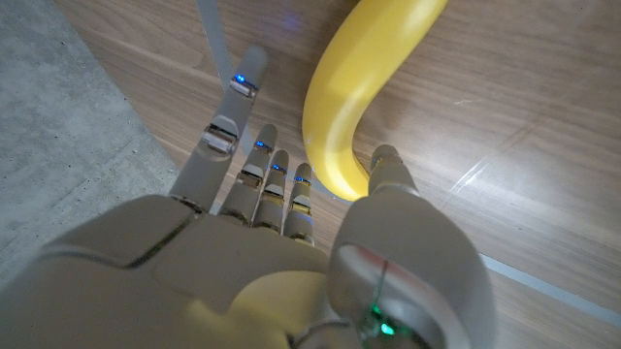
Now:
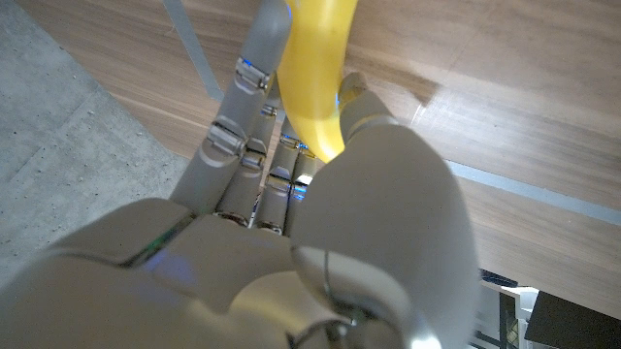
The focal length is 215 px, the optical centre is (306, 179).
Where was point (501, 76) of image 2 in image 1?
[524, 190]
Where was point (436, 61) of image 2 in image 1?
[461, 168]
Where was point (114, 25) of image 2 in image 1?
[176, 93]
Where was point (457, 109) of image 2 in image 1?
[481, 208]
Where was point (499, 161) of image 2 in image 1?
[524, 260]
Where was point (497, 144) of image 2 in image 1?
[522, 245]
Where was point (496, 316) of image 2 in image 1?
out of view
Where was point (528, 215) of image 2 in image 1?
[559, 317]
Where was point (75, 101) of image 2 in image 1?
[124, 141]
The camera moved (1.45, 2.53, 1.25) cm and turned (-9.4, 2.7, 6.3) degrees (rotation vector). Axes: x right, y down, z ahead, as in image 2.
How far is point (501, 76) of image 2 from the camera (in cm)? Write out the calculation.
Same point in image 1: (524, 190)
Lens distortion: small, but non-square pixels can throw off triangulation
Depth ~ 12.6 cm
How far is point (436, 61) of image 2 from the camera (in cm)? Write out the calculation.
Same point in image 1: (461, 168)
Lens distortion: small, but non-square pixels can throw off triangulation
Depth ~ 13.2 cm
